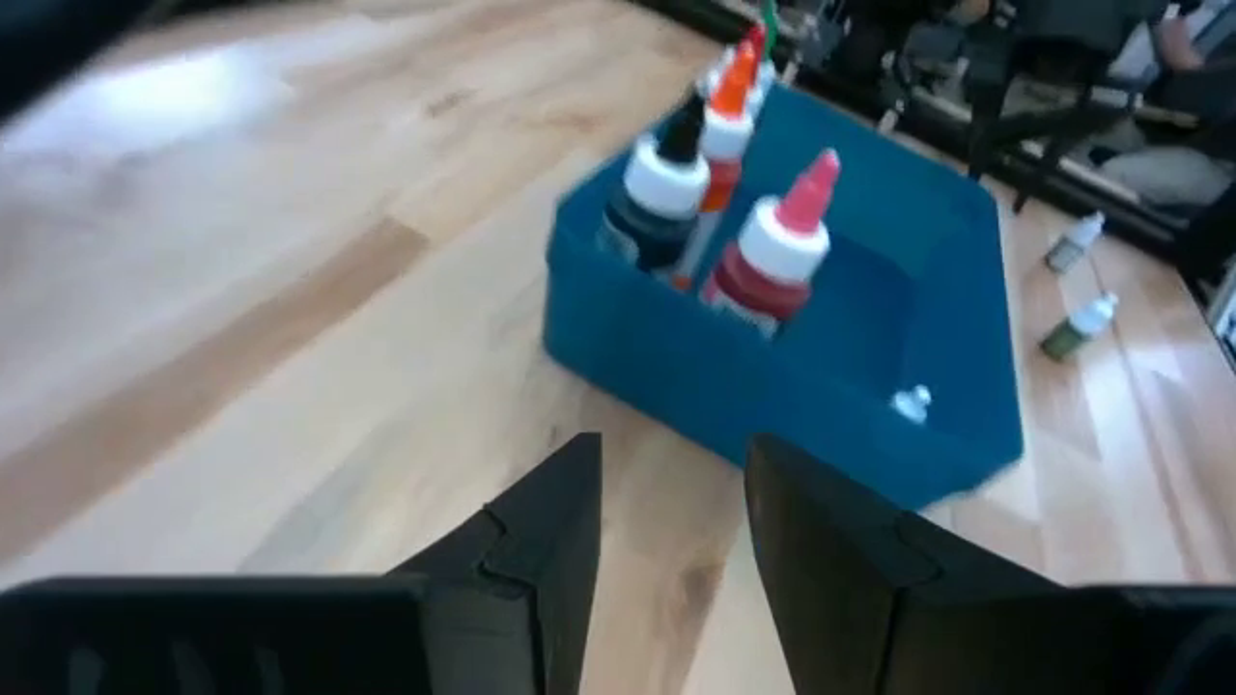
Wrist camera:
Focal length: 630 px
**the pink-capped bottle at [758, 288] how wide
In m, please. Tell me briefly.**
The span of the pink-capped bottle at [758, 288] from edge to edge is 0.027m.

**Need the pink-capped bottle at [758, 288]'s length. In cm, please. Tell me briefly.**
In real life, the pink-capped bottle at [758, 288] is about 6.1cm long.

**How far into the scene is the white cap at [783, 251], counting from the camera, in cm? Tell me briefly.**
The camera is separated from the white cap at [783, 251] by 20.5cm.

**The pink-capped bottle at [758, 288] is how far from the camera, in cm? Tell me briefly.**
From the viewpoint of this photo, the pink-capped bottle at [758, 288] is 21.3cm away.

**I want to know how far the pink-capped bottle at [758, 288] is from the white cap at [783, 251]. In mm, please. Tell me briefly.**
The distance of the pink-capped bottle at [758, 288] from the white cap at [783, 251] is about 15mm.

